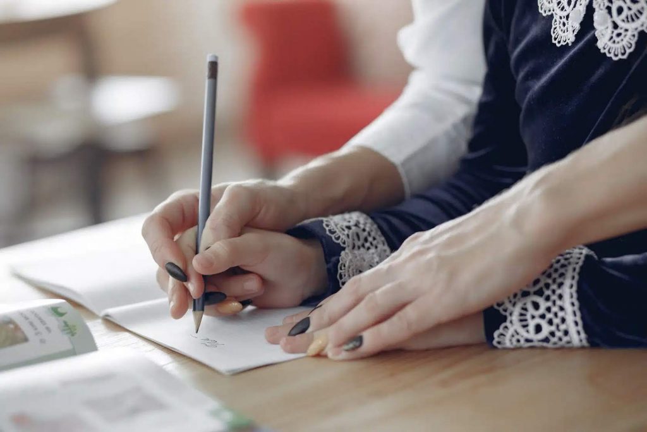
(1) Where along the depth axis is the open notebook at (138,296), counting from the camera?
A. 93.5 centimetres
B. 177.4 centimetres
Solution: A
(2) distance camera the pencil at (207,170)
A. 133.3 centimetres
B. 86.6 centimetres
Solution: B
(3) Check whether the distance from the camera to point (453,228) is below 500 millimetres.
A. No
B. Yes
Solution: A
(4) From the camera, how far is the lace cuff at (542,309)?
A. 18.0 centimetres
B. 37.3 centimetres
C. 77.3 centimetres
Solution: C
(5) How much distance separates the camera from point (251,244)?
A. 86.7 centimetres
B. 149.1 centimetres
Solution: A
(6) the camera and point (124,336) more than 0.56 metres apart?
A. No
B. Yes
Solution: B
